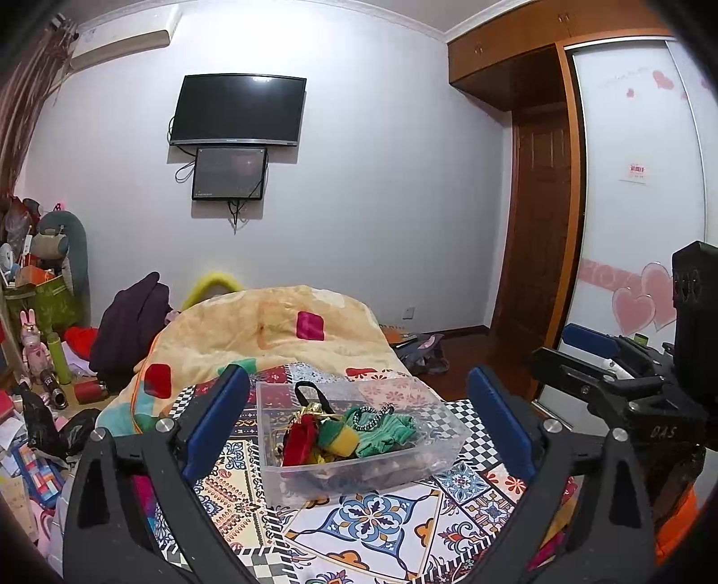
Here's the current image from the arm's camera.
depth of the spot at 407,258 (feet): 6.1
depth of the spot at 427,318 (feet): 6.8
depth of the spot at 231,161 (feet): 4.0
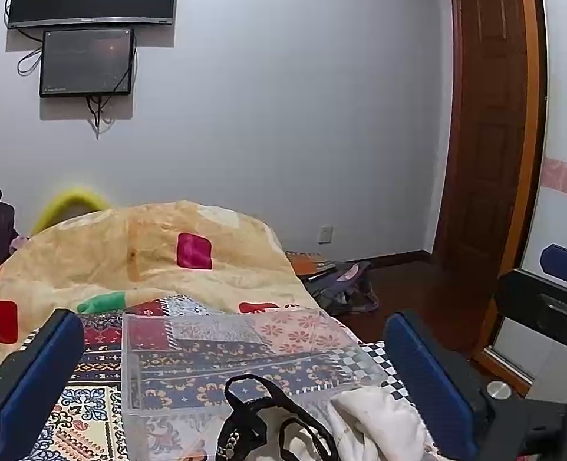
depth of the spot at 140,170 (feet): 4.9
depth of the spot at 289,382 (feet): 1.4
depth of the spot at 10,131 (feet): 3.9
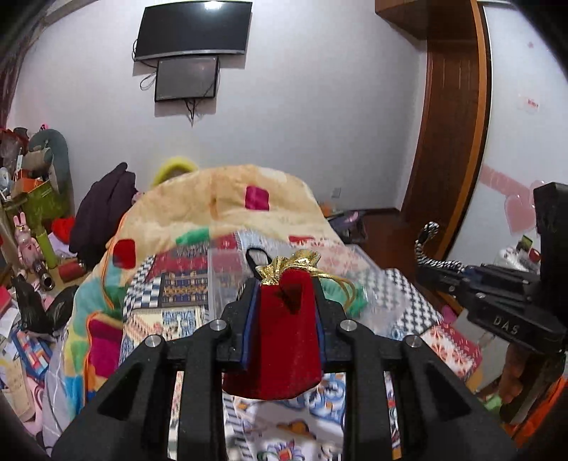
depth of the spot at 289,191 (feet): 2.7
depth of the spot at 297,295 (feet): 0.3
depth of the spot at 291,136 (feet): 4.9
